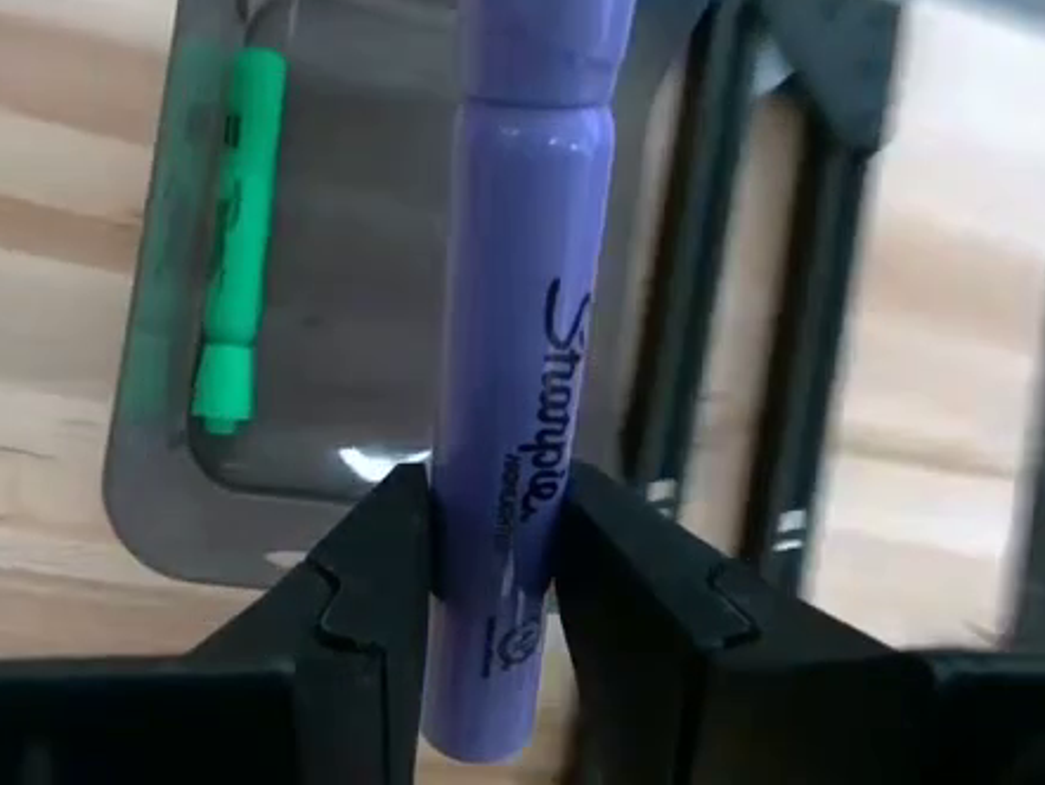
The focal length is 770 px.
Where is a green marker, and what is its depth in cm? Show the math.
Position in the image: (228, 242)
Opposite edges: (220, 434), (259, 48)
Size in the image = √((259 - 220)² + (434 - 48)²) = 388 px
Physical size ≈ 12.7 cm
Distance = focal length · physical size / size in the image = 770 · 12.7 / 388 = 25.2 cm
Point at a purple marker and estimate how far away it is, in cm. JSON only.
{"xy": [516, 216], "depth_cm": 7.6}
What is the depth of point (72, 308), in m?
0.251
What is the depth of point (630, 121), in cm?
29.2
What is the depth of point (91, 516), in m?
0.252
